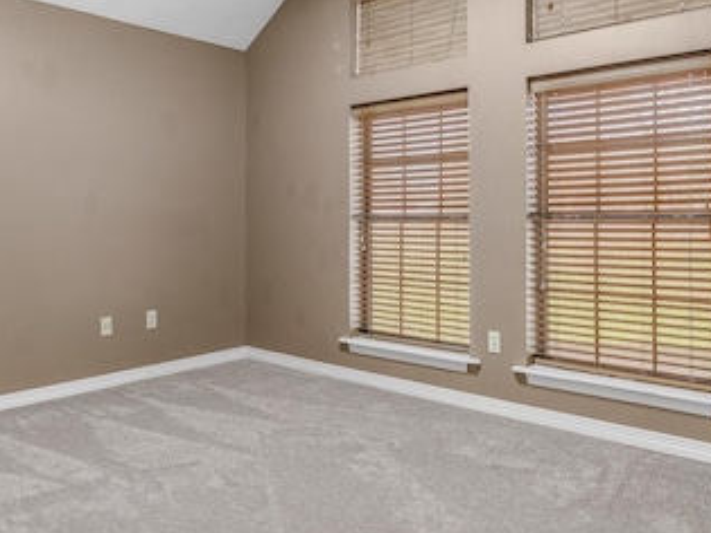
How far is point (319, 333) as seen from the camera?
4921mm

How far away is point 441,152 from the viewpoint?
4231 millimetres

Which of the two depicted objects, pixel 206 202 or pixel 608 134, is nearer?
pixel 608 134

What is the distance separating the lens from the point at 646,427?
11.1ft

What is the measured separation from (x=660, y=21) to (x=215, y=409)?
3293mm

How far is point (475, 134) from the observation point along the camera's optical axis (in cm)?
395

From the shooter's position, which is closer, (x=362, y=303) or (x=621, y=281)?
(x=621, y=281)

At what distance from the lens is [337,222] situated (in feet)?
15.6

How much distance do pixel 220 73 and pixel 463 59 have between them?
2.16m

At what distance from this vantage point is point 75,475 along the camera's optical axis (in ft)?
9.99

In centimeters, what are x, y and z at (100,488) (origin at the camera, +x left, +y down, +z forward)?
(111, 96, 289)

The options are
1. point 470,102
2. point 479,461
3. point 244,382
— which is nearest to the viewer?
point 479,461

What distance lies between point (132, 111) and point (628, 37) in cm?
334

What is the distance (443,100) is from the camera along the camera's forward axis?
4167 millimetres

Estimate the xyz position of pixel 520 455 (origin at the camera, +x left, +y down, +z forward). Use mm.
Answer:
(-817, 924, 3273)

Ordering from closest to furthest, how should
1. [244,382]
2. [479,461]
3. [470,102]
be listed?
1. [479,461]
2. [470,102]
3. [244,382]

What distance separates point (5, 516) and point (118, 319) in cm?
217

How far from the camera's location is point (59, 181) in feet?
14.2

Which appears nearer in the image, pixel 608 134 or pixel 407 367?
pixel 608 134

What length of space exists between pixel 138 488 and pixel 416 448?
4.40 feet

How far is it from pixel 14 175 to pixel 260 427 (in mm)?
2242

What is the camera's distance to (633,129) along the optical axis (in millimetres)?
3386

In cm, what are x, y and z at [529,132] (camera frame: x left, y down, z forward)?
(-101, -79, 372)
